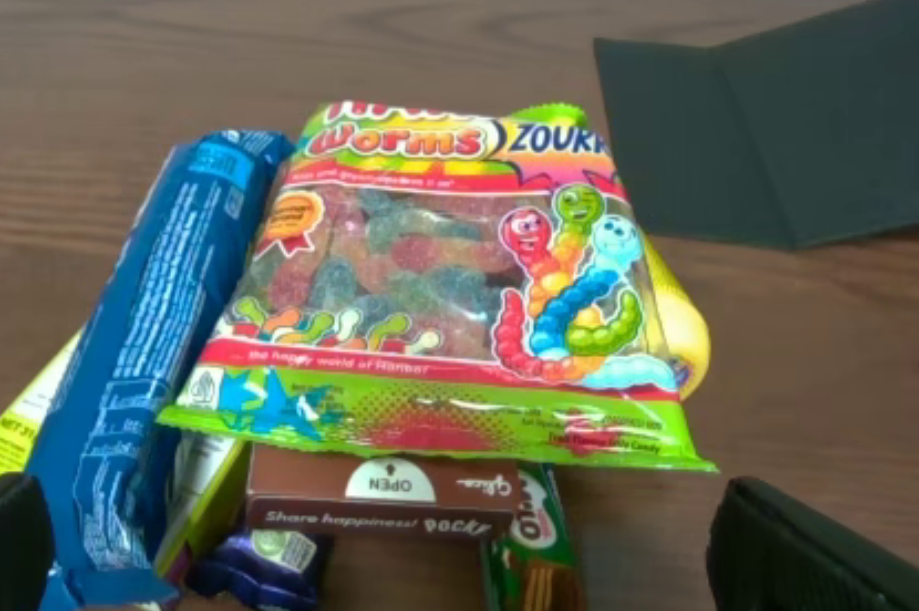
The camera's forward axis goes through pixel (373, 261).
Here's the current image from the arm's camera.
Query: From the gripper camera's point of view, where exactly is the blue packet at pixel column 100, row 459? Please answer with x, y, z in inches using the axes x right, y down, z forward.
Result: [-2.8, 2.0, 7.2]
